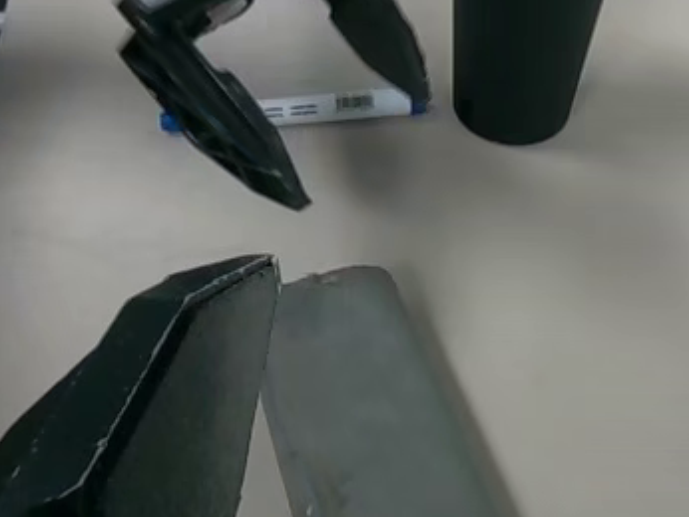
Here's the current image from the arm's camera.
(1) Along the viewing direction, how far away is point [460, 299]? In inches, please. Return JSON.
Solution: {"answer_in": 12.0}
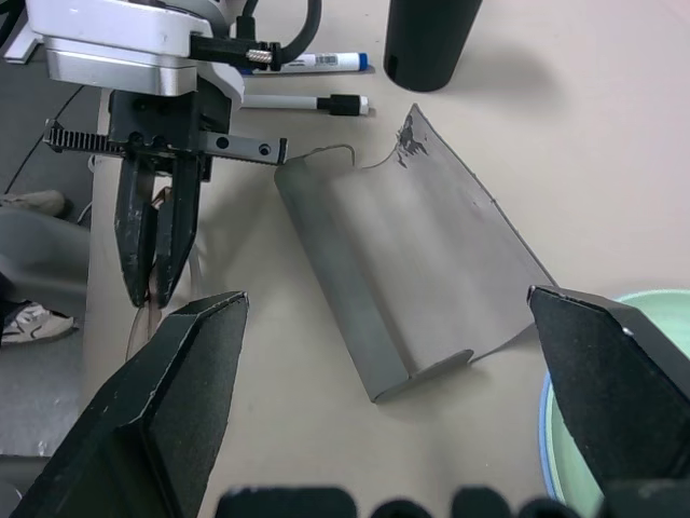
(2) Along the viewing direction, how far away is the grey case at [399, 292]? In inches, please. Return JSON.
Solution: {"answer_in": 9.8}
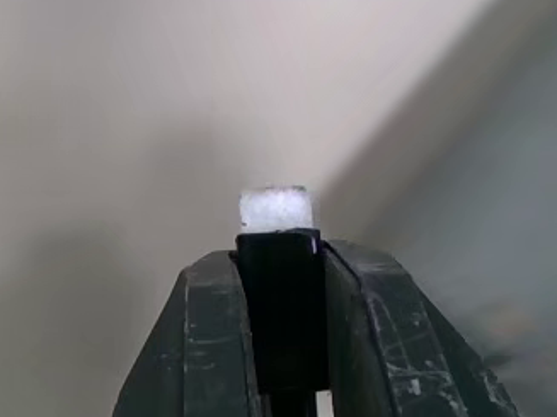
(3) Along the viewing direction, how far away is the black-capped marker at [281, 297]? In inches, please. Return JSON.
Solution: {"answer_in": 3.8}
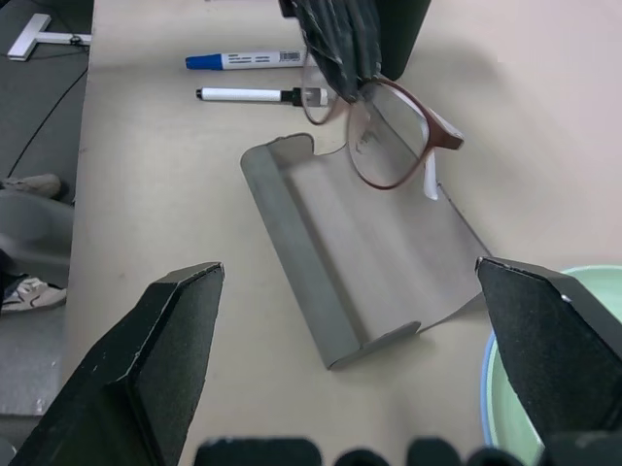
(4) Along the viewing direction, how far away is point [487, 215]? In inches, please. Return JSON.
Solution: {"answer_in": 10.8}
